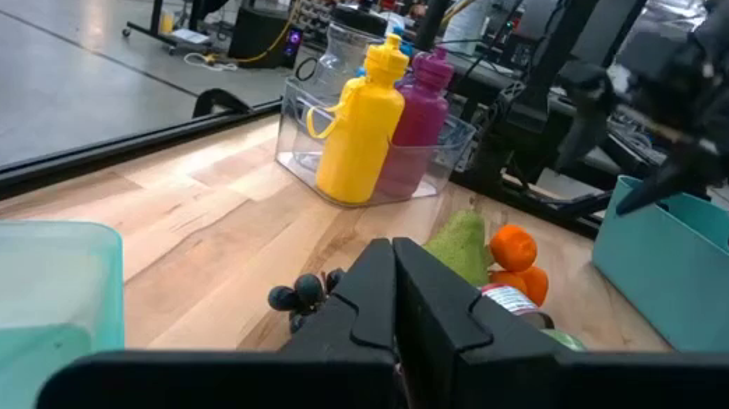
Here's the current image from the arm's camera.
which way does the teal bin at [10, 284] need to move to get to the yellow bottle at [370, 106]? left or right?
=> Right
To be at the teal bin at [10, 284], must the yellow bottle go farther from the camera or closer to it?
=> Closer
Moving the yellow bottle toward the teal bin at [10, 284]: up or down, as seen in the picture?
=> Down
